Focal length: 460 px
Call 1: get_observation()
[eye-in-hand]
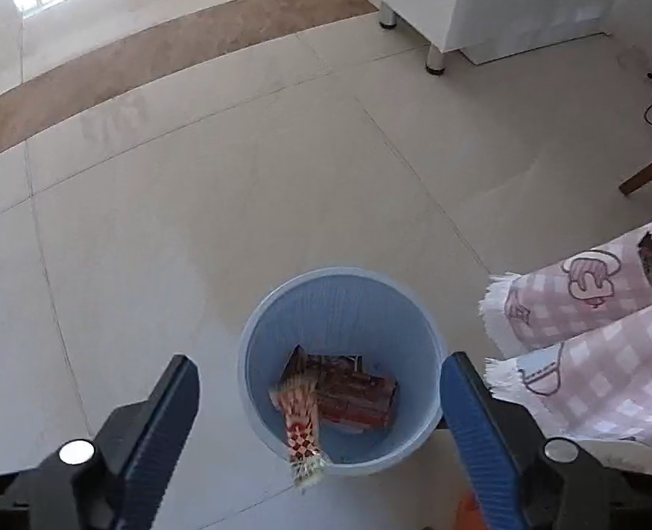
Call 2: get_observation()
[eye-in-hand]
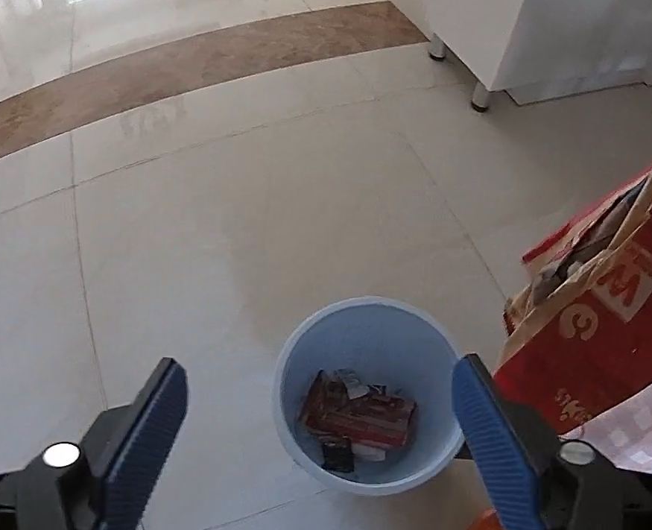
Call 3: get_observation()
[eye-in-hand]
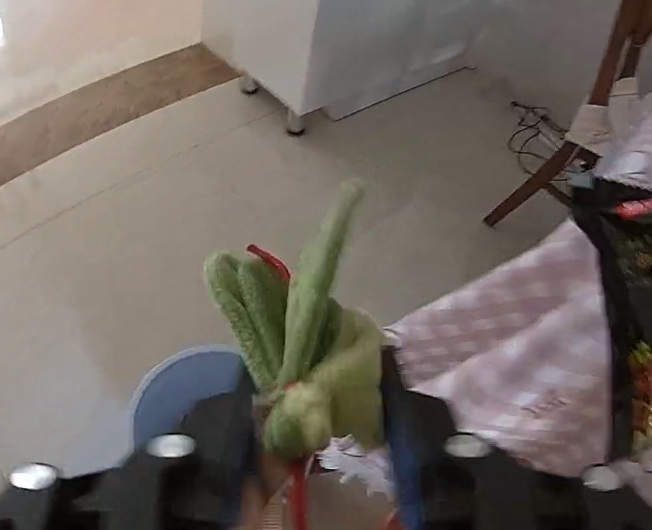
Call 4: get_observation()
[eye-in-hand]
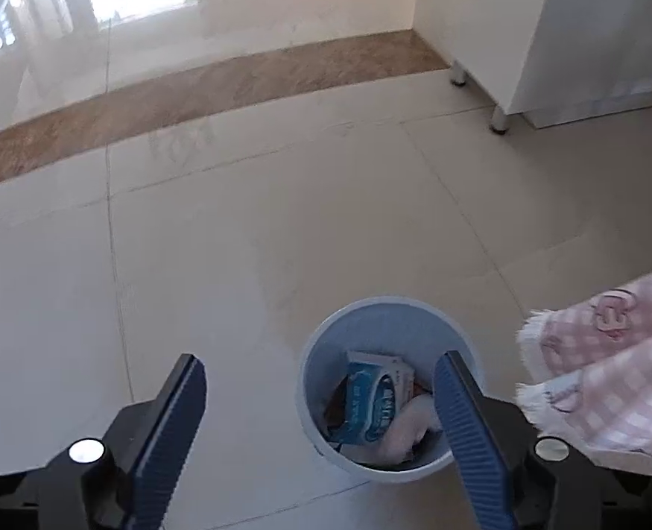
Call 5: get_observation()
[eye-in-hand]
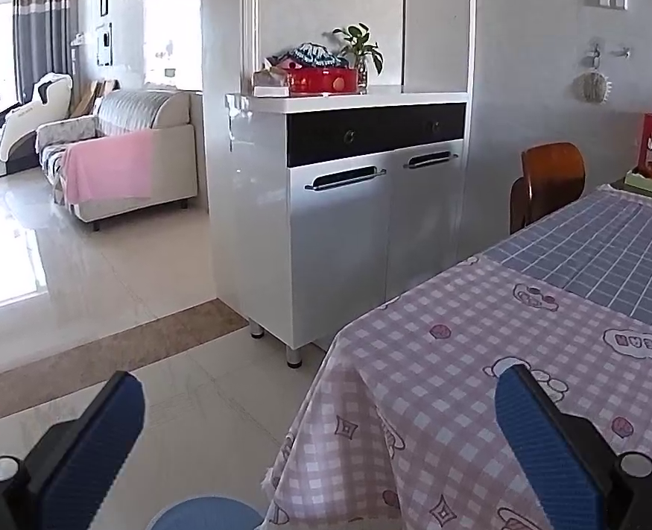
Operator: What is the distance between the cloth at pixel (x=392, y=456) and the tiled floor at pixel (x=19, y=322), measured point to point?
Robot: ~190.8 cm.
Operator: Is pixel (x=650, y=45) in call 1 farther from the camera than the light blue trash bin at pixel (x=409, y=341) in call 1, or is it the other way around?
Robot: Pixel (x=650, y=45) in call 1.
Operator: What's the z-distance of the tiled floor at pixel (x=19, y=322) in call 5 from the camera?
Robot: ~168.0 cm.
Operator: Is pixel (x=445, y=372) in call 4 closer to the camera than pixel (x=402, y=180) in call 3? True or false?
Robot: True.
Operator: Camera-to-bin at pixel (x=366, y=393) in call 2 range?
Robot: ~70.8 cm.
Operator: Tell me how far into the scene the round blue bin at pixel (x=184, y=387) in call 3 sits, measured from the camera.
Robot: ~64.0 cm.
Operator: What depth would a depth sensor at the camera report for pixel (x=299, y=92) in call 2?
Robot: ~113.0 cm.
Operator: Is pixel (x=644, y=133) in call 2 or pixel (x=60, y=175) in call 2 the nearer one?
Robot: Pixel (x=60, y=175) in call 2.
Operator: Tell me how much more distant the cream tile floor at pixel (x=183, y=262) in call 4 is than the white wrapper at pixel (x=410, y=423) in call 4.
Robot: ~25.5 cm.
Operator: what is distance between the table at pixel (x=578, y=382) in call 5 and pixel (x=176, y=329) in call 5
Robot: ~158.7 cm.
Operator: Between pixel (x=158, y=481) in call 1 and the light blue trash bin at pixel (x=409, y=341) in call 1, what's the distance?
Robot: ~53.3 cm.
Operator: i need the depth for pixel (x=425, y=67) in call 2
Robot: ~121.5 cm.
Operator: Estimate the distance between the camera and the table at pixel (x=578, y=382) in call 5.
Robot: ~38.2 cm.
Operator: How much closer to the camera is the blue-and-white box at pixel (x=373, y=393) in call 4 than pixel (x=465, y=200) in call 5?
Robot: 119.3 cm.
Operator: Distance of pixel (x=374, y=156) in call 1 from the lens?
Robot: ~97.2 cm.
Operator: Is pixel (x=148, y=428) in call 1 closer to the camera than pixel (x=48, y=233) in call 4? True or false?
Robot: True.
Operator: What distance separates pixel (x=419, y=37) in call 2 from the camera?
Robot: ~129.5 cm.
